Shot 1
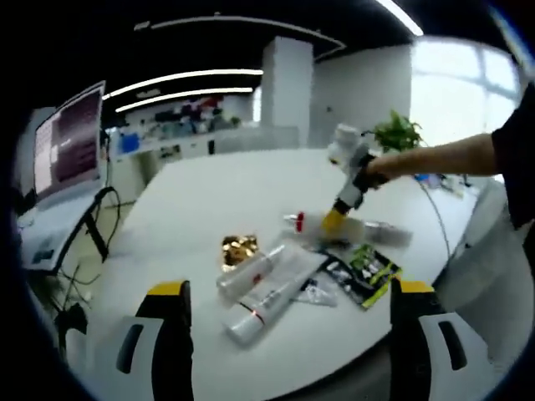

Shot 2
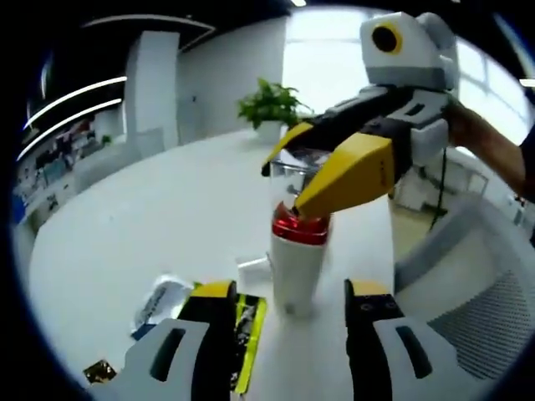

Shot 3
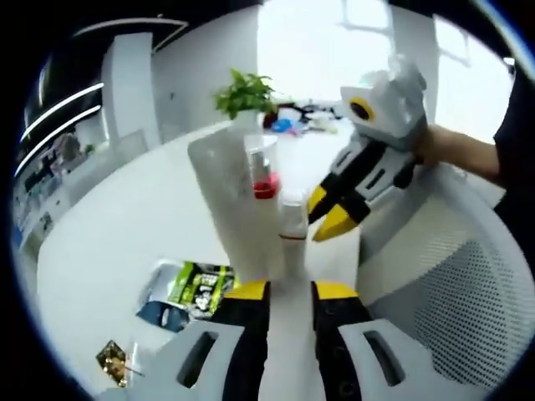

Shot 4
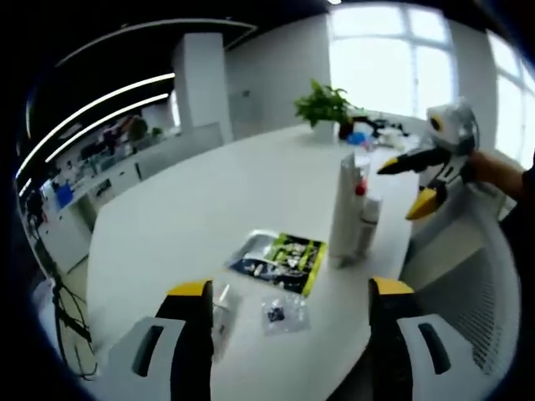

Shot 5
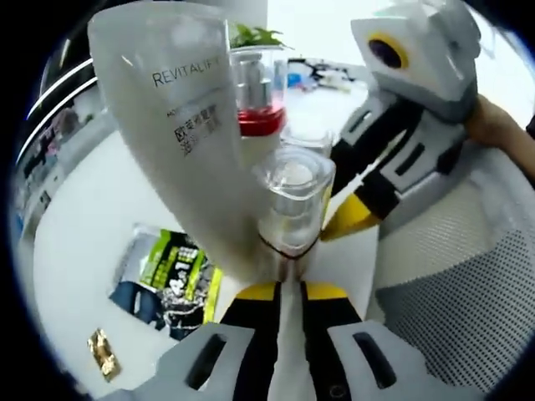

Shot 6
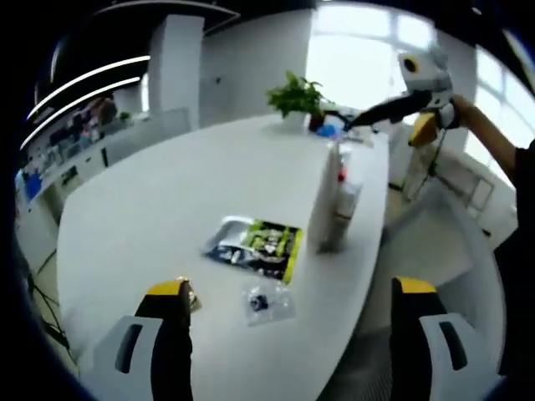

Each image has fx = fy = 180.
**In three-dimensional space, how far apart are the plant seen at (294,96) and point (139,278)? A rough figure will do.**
108 cm

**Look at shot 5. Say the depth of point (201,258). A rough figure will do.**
16 cm

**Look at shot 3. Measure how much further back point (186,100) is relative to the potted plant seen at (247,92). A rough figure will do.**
134 cm

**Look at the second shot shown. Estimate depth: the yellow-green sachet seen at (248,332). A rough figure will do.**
15 cm

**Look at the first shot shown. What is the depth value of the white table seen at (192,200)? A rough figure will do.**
46 cm

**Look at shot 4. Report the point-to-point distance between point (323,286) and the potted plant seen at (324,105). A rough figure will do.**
97 cm

